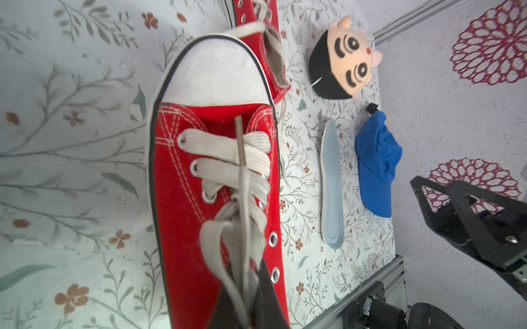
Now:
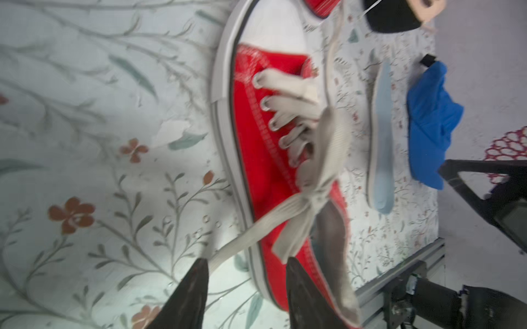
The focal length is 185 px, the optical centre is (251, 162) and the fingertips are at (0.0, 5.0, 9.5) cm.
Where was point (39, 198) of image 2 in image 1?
[48, 290]
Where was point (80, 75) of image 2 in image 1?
[80, 192]
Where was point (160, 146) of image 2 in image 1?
[139, 231]
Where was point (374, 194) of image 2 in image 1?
[327, 231]
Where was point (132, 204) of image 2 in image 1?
[117, 281]
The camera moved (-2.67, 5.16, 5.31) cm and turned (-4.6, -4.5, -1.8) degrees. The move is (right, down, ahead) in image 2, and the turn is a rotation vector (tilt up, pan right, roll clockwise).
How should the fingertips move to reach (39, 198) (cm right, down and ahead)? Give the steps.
In image 1: (48, 290)
Lens distortion: small, but non-square pixels can throw off triangulation
Estimated depth ≈ 9.3 cm
Right of the camera = (x - centre x) · depth / focal length = (39 - 251) · 9.3 / 185 = -10.7 cm
Down from the camera = (y - centre y) · depth / focal length = (198 - 162) · 9.3 / 185 = 1.8 cm
From the fingertips = (right, down, depth) - fingertips = (-10.7, 1.8, 9.3) - (0.0, 5.0, 9.5) = (-10.7, -3.2, -0.2) cm
Between the fingers? no
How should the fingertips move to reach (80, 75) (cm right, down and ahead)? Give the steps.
In image 1: (80, 192)
Lens distortion: small
With the camera's turn undone = (80, 192) rotated by (4.6, 4.5, 1.8) degrees = (106, 171)
Parallax in y = 171 - 75 = 96 px
Pixels from centre = 171 - 162 = 9 px
Depth = (focal length · move down - pixels from centre · move ahead) / parallax = (185 · 5.16 - 9 · 5.31) / 96 = (954.6 - 47.79) / 96 = 906.81 / 96 = 9.4 cm
Right of the camera ≈ -8.8 cm
Down from the camera ≈ -4.2 cm
From the fingertips = (right, down, depth) - fingertips = (-8.8, -4.2, 9.4) - (0.0, 5.0, 9.5) = (-8.8, -9.2, -0.1) cm
Between the fingers? no
